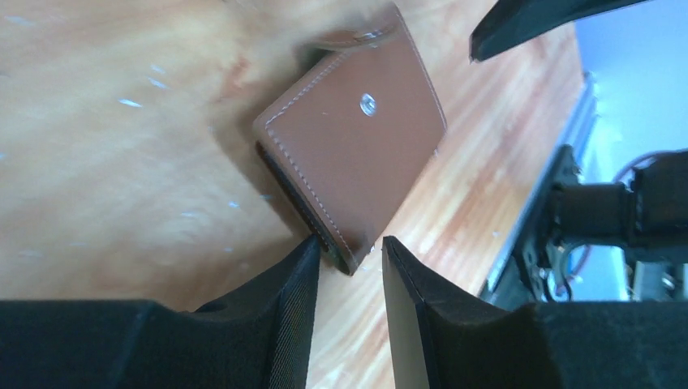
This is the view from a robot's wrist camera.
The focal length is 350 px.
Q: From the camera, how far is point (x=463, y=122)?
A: 252 mm
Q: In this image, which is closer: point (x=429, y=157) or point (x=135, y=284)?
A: point (x=135, y=284)
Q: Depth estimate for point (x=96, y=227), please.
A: 100 mm
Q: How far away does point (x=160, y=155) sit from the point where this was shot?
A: 112 mm
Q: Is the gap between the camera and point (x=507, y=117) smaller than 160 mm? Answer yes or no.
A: no
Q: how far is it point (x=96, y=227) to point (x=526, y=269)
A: 318 mm
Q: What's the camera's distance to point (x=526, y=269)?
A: 311 mm
